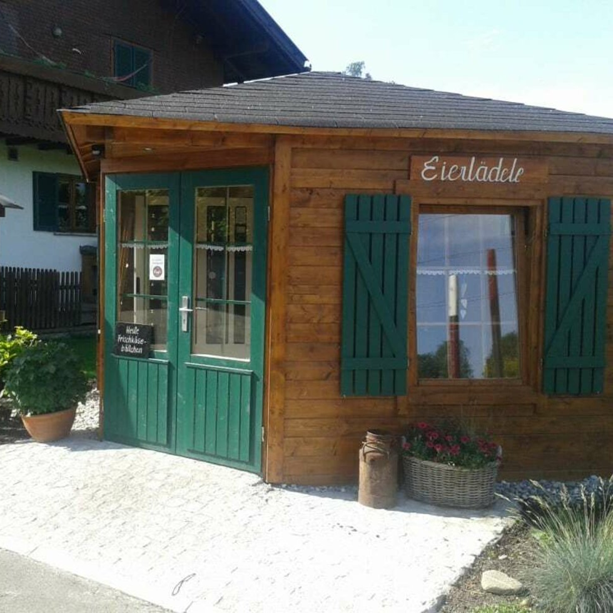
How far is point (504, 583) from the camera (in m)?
4.121
